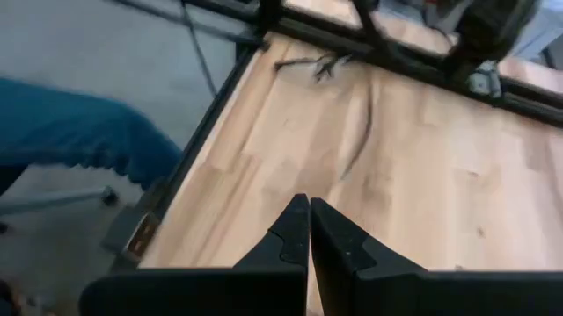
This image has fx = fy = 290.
Give the depth of the spot at pixel (493, 274) relative to the camera.
(1) 3.6 cm
(2) 2.4 cm
1
Nearer to camera: the spot at pixel (37, 49), or the spot at pixel (186, 191)?
(1) the spot at pixel (186, 191)
(2) the spot at pixel (37, 49)
1
how far apart the spot at pixel (493, 274) and the spot at pixel (27, 45)
(1) 398.3 cm
(2) 192.4 cm
2
